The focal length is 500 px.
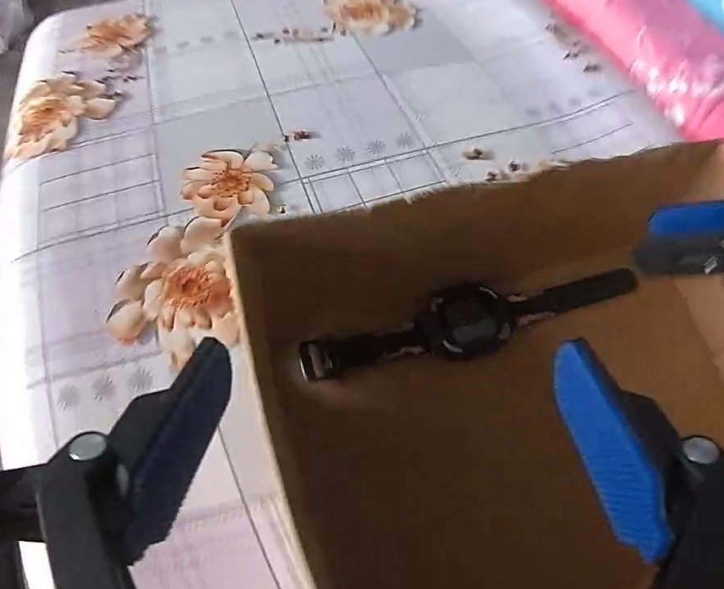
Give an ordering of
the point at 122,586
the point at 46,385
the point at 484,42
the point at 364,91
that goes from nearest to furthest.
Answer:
the point at 122,586
the point at 46,385
the point at 364,91
the point at 484,42

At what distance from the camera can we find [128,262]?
31.2 cm

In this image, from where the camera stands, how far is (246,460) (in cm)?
26.4

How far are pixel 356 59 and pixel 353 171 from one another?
14.1 cm

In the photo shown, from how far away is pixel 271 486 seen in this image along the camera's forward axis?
259 mm

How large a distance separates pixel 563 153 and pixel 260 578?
1.255 ft

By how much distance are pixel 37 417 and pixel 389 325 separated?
226 millimetres

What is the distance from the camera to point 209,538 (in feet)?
0.792

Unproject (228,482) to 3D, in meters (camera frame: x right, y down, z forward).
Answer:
(-0.074, 0.105, 0.257)

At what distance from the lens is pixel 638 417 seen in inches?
3.36

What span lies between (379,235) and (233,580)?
0.649ft

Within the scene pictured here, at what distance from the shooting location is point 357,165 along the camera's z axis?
1.200 ft

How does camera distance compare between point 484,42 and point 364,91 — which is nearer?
point 364,91

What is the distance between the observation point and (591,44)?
45.2cm

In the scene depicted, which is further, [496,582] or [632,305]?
[632,305]

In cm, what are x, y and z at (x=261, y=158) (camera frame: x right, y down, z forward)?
(-7.6, -10.0, 36.2)

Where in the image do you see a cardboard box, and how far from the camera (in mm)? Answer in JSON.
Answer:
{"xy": [437, 528], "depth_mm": 251}

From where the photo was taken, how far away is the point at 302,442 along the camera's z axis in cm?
26.7
